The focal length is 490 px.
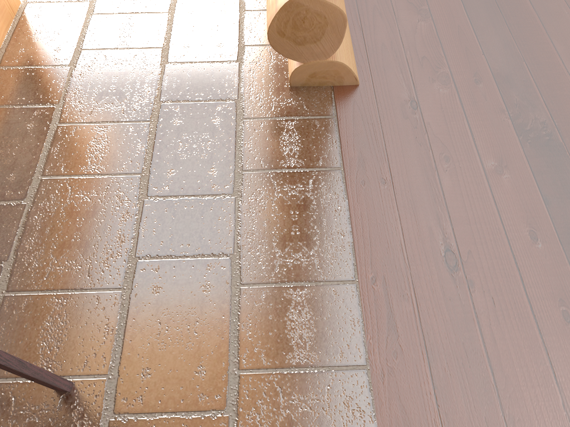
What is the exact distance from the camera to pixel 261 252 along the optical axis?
1.81m

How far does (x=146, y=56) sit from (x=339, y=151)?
1.11 m

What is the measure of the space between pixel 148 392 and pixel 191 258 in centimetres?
48

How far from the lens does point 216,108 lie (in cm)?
224

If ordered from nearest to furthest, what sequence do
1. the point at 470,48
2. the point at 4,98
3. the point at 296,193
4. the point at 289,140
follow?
the point at 296,193 < the point at 289,140 < the point at 4,98 < the point at 470,48

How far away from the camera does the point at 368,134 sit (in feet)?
7.03

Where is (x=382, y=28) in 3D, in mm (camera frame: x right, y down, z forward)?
(508, -963, 2568)

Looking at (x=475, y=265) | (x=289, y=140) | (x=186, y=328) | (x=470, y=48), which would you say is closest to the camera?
(x=186, y=328)

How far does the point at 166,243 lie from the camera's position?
1.83 meters

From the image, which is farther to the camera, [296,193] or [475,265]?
[296,193]

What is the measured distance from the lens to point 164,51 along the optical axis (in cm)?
246

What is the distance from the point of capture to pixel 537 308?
1681 millimetres

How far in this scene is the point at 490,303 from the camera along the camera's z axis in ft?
5.55

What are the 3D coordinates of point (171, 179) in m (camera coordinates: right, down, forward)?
(-0.46, -0.14, 2.00)

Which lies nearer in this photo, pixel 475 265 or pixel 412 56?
pixel 475 265

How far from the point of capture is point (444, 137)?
7.00 feet

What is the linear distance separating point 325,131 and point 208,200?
1.99 feet

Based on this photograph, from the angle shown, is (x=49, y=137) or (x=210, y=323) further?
(x=49, y=137)

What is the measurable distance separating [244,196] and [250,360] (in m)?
0.66

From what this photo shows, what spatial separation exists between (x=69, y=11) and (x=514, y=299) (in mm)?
2581

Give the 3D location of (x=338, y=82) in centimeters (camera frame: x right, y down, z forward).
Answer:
(25, -61, 230)

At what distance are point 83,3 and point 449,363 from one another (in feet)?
8.43

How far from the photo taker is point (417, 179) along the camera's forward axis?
78.8 inches
